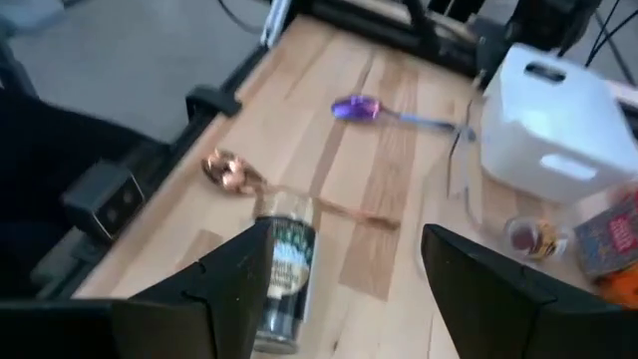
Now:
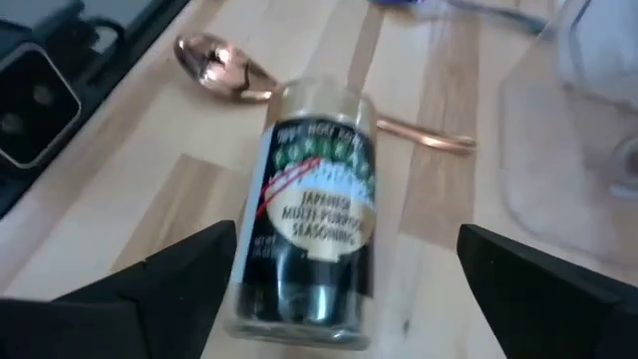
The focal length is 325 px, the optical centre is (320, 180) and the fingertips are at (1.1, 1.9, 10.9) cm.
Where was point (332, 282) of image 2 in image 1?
[279, 310]
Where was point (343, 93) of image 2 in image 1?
[296, 200]
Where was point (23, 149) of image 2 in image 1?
[113, 228]
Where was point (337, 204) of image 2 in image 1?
[283, 267]
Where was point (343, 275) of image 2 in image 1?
[285, 306]
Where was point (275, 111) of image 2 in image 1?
[259, 206]
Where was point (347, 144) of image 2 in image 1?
[294, 231]
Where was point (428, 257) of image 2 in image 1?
[355, 300]
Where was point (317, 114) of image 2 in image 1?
[279, 214]
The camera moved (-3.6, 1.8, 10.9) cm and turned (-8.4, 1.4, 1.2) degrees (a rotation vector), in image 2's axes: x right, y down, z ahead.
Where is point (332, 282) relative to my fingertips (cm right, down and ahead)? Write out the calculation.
In image 1: (279, 310)
Lens distortion: small
Without the rotation = (279, 310) rotated by (8.4, -1.4, -1.2) degrees = (275, 259)
Disparity in x = 275 - 332 = -57 px
Pixels from centre = 275 - 320 = -45 px
Depth = (focal length × move right - pixels from centre × move ahead) / disparity = (325 × (-3.6) - (-45) × 10.9) / (-57) = (-1170 - (-490.5)) / (-57) = -679.5 / (-57) = 11.9 cm
Right of the camera = (x - centre x) × depth / focal length = (332 - 320) × 11.9 / 325 = 0.4 cm
Down from the camera = (y - centre y) × depth / focal length = (282 - 180) × 11.9 / 325 = 3.7 cm
From the fingertips = (right, down, depth) - fingertips = (0.4, 3.7, 11.9) - (1.1, 1.9, 10.9) = (-0.7, 1.8, 1.0) cm
Between the fingers? no
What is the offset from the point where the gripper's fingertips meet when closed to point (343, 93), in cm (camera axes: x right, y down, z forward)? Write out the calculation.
In image 1: (296, 200)
Lens distortion: small
Without the rotation = (296, 200) rotated by (8.4, -1.4, -1.2) degrees = (288, 153)
Disparity in y = 153 - 93 = 60 px
Pixels from centre = 153 - 180 = -27 px
Depth = (focal length × move down - pixels from centre × move ahead) / disparity = (325 × 1.8 - (-27) × 10.9) / 60 = (585 - (-294.3)) / 60 = 879.3 / 60 = 14.7 cm
Right of the camera = (x - centre x) × depth / focal length = (343 - 320) × 14.7 / 325 = 1.0 cm
Down from the camera = (y - centre y) × depth / focal length = (93 - 180) × 14.7 / 325 = -3.9 cm
From the fingertips = (right, down, depth) - fingertips = (1.0, -3.9, 14.7) - (1.1, 1.9, 10.9) = (-0.1, -5.8, 3.8) cm
Between the fingers? no
